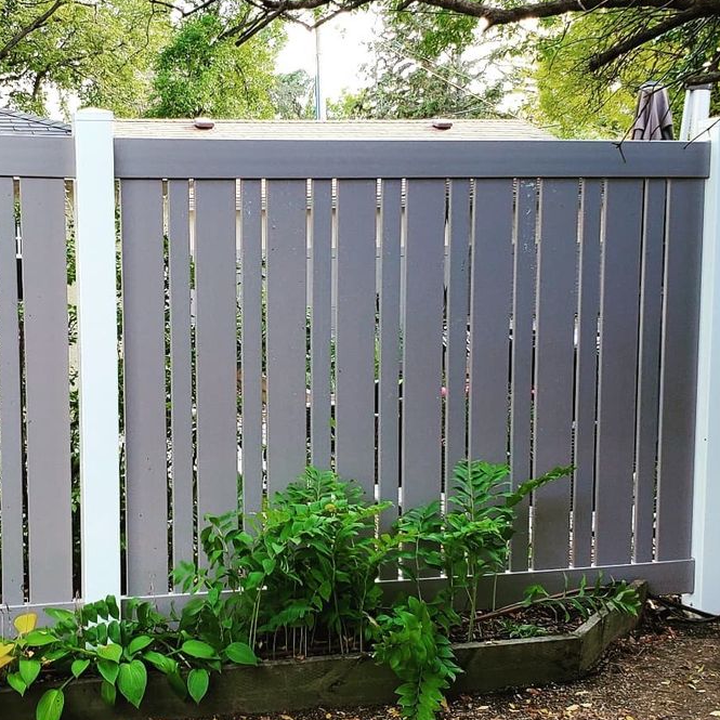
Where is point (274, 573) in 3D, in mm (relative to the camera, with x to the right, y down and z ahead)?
(-252, 628, 2436)

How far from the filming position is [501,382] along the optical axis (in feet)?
9.35

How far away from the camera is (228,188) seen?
8.56 ft

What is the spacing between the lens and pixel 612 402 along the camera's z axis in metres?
2.94

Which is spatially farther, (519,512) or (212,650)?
(519,512)

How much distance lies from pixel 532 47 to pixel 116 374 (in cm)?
827

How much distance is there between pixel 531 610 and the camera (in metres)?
2.87

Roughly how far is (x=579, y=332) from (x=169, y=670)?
5.67 ft

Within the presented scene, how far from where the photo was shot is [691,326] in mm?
2980

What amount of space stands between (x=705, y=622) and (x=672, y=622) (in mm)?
130

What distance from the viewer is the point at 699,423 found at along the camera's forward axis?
299 centimetres

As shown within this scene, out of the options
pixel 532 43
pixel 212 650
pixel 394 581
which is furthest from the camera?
pixel 532 43

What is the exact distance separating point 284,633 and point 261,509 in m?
0.40

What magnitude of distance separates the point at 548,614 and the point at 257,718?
1071 millimetres

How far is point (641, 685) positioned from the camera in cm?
254

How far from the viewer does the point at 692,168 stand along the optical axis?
115 inches

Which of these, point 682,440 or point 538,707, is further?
point 682,440

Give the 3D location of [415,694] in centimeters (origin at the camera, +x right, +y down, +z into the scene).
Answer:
(15, 94, 231)

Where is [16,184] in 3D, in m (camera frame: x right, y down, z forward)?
(-1.04, -0.53, 2.53)

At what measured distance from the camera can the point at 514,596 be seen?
2887 mm

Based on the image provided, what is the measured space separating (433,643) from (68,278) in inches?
63.4

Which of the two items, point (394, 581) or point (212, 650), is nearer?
point (212, 650)

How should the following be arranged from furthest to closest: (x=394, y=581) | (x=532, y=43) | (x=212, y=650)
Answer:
(x=532, y=43), (x=394, y=581), (x=212, y=650)
